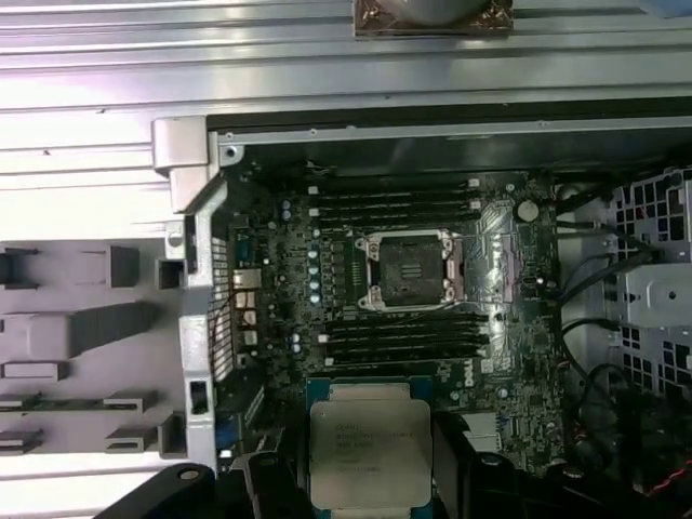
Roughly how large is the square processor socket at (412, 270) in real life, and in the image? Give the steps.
True size ≈ 8.9 cm
Edges: (367, 273), (462, 268)
Apparent size = sqrt((462 - 367)^2 + (273 - 268)^2) = 95 px
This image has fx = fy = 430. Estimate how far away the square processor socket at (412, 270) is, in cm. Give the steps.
Distance = focal length * true size / apparent size = 430 * 8.9 / 95 = 40.3 cm
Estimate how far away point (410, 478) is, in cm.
15.2
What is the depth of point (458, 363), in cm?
41.2
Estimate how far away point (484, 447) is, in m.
0.41
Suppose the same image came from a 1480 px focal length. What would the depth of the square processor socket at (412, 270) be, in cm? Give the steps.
Distance = focal length * true size / apparent size = 1480 * 8.9 / 95 = 138.7 cm
